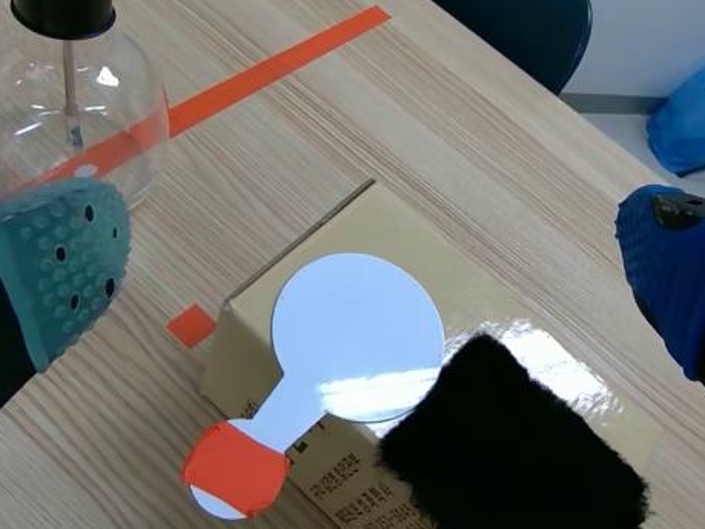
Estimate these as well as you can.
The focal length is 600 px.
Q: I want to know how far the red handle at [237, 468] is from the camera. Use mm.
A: 192
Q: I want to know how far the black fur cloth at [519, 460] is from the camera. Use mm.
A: 221
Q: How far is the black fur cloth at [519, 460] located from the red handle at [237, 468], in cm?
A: 10
